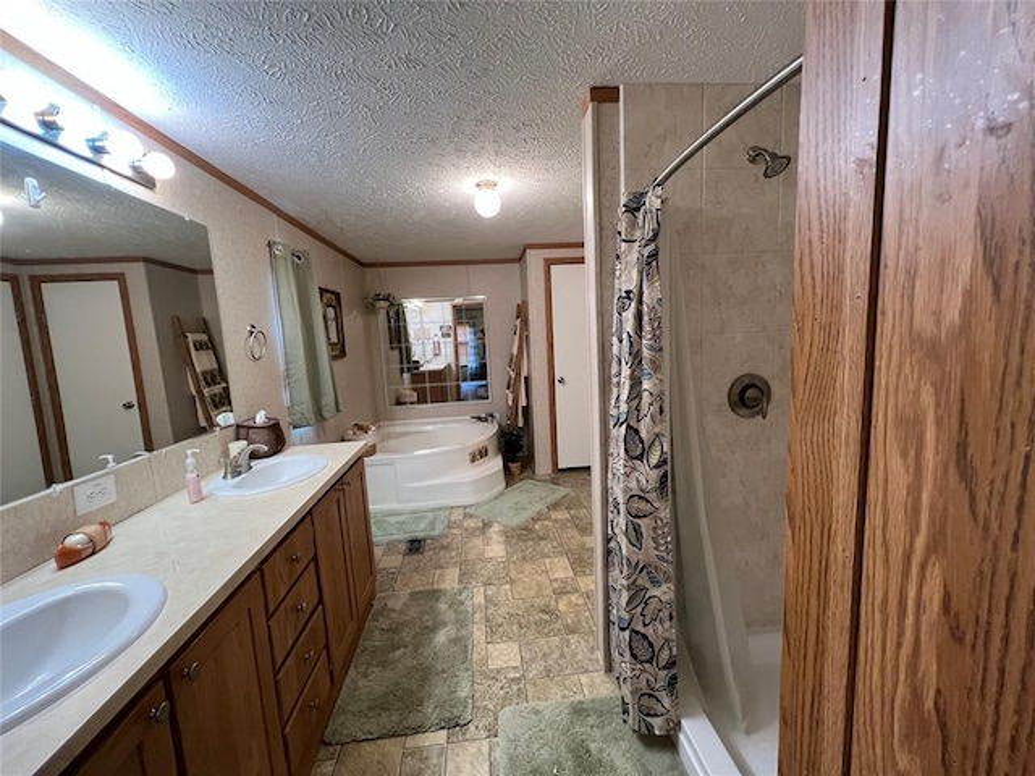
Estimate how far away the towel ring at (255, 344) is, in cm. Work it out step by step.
Edges: (255, 324), (255, 362)
Physical span ~ 19.9 cm
Span in the image = 362 - 324 = 38 px
Focal length ~ 400 px
Depth = focal length * physical span / span in the image = 400 * 19.9 / 38 = 209.5 cm
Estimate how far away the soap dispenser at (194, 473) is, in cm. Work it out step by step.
Edges: (189, 449), (196, 503)
Physical span ~ 19.7 cm
Span in the image = sqrt((196 - 189)**2 + (503 - 449)**2) = 54 px
Depth = focal length * physical span / span in the image = 400 * 19.7 / 54 = 145.9 cm
